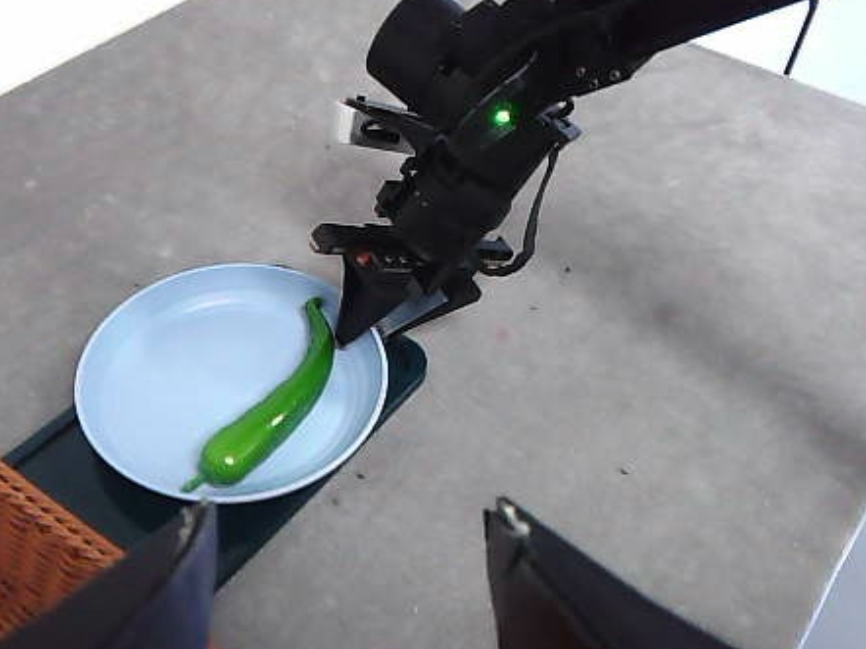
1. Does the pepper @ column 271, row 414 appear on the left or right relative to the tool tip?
Left, no doubt.
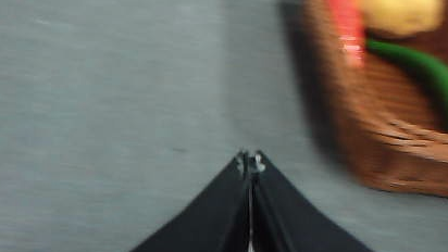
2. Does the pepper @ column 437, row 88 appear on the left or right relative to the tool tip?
Right, no doubt.
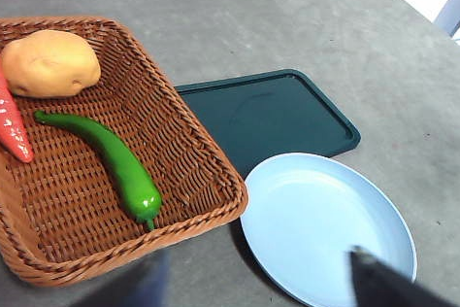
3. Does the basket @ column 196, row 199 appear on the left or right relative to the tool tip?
Left, no doubt.
